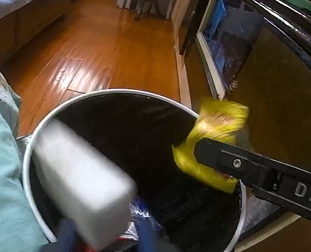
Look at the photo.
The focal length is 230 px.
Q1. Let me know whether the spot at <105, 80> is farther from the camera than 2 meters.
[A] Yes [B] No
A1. B

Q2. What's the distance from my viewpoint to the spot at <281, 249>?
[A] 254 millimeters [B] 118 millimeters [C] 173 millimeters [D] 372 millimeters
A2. D

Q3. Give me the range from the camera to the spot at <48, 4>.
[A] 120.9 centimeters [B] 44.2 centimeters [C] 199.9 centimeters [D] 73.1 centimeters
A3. A

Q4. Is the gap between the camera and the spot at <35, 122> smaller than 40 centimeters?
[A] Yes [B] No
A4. B

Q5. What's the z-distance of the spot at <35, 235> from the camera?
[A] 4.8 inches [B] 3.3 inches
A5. A

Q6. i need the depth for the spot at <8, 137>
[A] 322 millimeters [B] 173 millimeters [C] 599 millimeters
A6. B

